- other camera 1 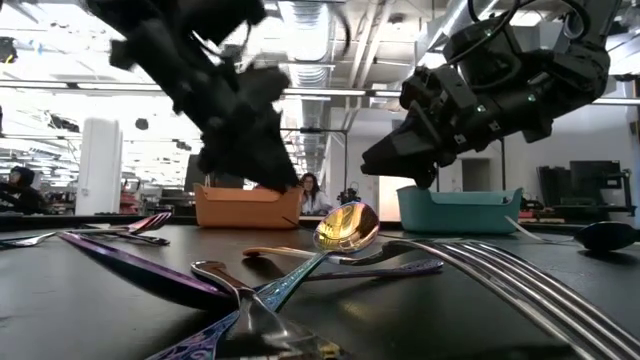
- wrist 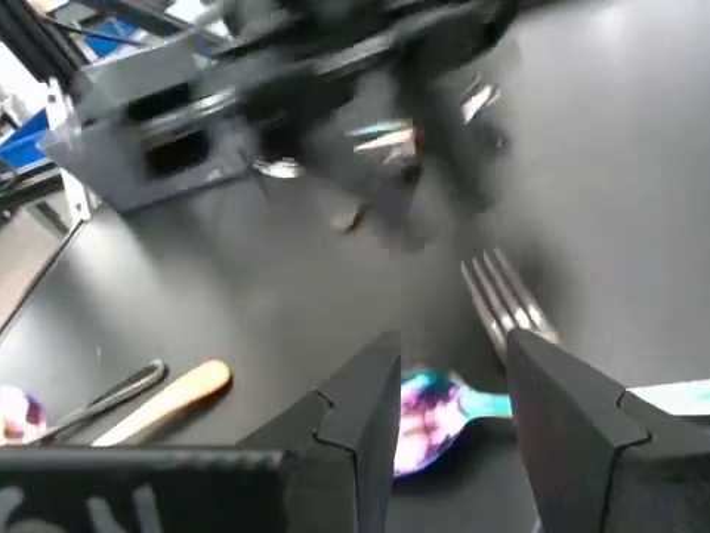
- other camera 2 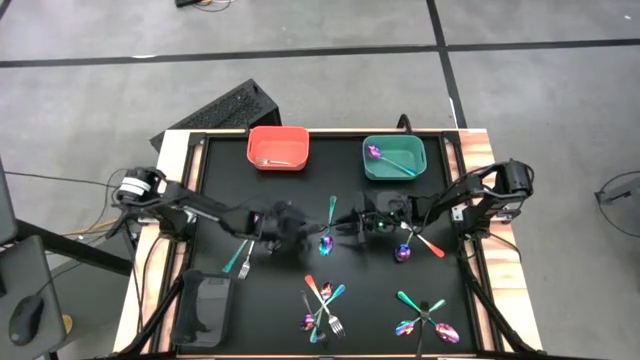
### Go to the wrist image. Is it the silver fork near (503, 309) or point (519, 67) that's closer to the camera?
silver fork near (503, 309)

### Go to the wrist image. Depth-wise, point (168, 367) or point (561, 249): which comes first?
point (561, 249)

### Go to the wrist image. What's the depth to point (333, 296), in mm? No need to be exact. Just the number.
280

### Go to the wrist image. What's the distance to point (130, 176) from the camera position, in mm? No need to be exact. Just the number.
442

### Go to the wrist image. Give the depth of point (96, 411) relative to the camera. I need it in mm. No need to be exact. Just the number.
284

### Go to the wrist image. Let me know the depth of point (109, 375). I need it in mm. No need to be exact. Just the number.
311

